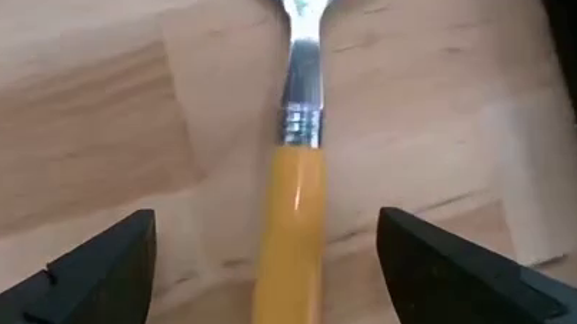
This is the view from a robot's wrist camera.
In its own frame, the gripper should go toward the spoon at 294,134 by 1 cm right and 2 cm up.
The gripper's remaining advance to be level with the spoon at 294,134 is 1 cm.
